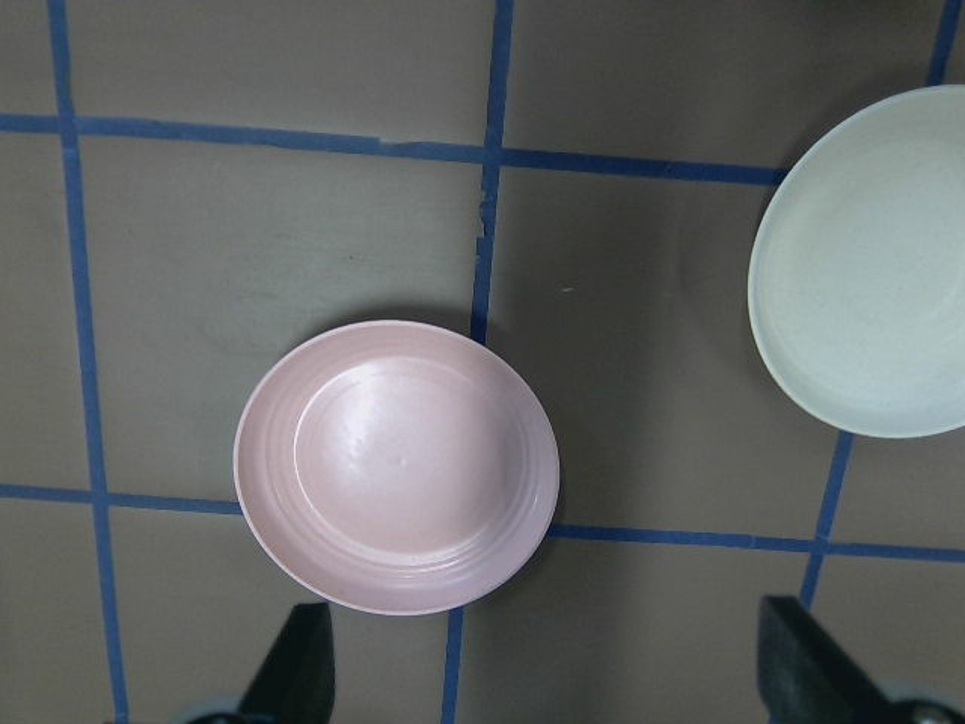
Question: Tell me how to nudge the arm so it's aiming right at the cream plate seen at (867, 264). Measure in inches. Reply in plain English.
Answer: To center the cream plate seen at (867, 264) on the tool axis, the gripper moves 8.3 inches right and 3.4 inches up.

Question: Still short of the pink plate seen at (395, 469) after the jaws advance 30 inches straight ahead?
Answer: nope

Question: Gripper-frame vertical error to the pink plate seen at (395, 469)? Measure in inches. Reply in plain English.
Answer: The TCP, moving up or down in the gripper frame to center on the pink plate seen at (395, 469), needs to go 1.8 inches down.

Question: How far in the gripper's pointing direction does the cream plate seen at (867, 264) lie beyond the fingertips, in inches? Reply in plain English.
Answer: In the pointing direction, the distance still to close between the jaws and the cream plate seen at (867, 264) is 10.5 inches.

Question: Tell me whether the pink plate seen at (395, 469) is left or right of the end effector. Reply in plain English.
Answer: Measured against the claw, the pink plate seen at (395, 469) lies left.

